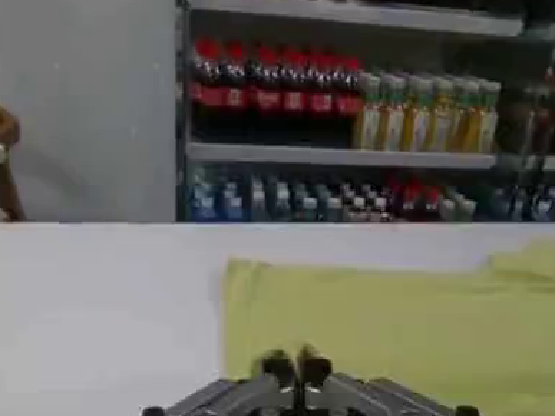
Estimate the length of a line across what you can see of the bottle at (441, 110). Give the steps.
Actual size ≈ 19.3 cm
Opposite edges: (437, 150), (446, 79)
Size in the image = √((446 − 437)² + (150 − 79)²) = 72 px
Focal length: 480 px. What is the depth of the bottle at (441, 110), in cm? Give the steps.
Depth = focal length × actual size / size in the image = 480 × 19.3 / 72 = 128.7 cm
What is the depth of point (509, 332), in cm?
37.9
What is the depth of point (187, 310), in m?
0.378
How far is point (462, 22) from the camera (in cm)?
120.3
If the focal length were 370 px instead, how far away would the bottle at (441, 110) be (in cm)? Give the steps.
Depth = focal length × actual size / size in the image = 370 × 19.3 / 72 = 99.2 cm
